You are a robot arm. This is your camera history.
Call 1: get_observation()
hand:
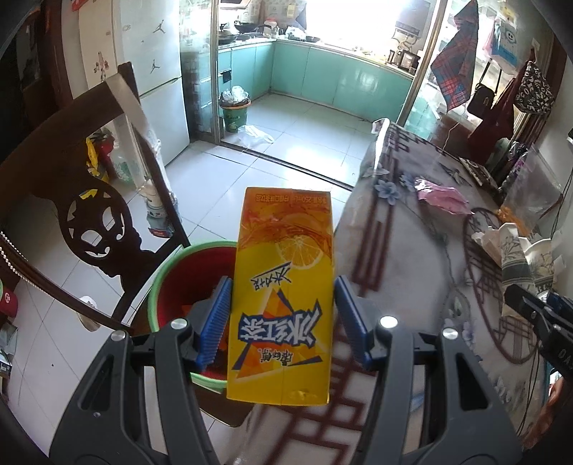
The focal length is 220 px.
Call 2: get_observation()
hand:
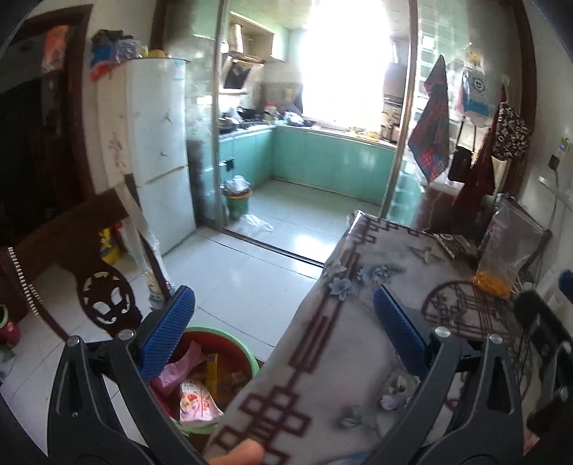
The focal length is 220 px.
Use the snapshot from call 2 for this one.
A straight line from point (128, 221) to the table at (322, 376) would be 57.7 cm long.
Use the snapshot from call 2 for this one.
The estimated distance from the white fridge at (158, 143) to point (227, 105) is 154.4 cm.
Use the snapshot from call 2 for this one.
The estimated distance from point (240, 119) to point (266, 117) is 45.2 cm.
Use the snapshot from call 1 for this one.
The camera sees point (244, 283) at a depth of 11.5 cm.
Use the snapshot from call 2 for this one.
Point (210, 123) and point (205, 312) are 130.7 cm apart.
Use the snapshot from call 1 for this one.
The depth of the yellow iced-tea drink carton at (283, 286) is 11.5 cm.
